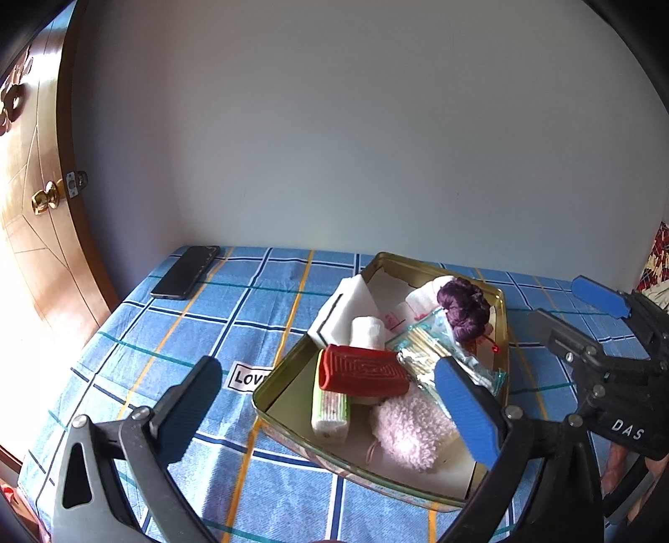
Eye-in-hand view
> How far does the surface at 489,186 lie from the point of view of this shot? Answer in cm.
approximately 34.5cm
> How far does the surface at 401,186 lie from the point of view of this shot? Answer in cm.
approximately 37.4cm
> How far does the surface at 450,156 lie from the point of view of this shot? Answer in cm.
approximately 33.1cm
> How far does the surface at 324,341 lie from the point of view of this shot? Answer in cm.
approximately 22.0cm
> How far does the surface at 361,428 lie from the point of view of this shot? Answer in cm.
approximately 19.0cm
